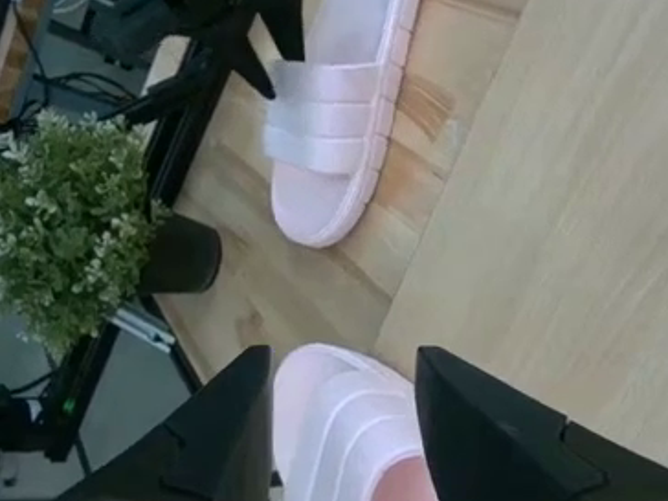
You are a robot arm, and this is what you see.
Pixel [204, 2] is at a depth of 0.342 metres.
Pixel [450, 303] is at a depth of 0.307 metres.
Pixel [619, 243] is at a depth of 0.252 metres.
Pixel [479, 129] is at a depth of 0.312 metres.
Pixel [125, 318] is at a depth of 0.586 metres.
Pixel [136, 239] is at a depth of 0.435 metres.
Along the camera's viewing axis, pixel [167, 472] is 0.062 metres out.
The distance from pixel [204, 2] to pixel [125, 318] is 0.349 metres.
